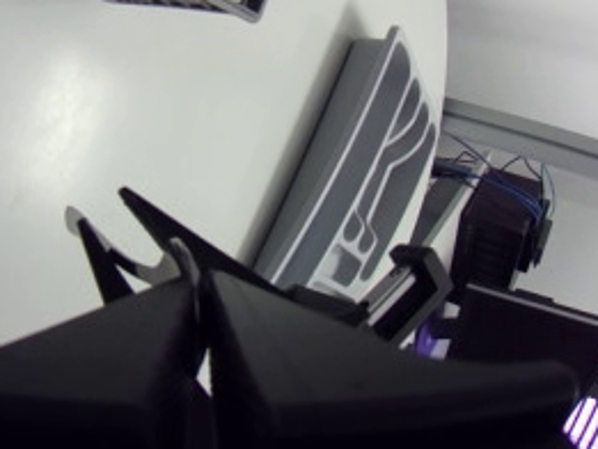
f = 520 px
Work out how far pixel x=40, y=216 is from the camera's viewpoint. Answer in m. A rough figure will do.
0.31 m, roughly.

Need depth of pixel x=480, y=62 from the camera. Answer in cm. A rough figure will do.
119 cm or so.

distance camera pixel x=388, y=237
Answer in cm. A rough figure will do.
Approximately 78 cm.

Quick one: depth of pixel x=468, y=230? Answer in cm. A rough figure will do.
It's roughly 142 cm from the lens.

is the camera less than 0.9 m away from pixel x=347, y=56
yes

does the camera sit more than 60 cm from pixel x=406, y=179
yes

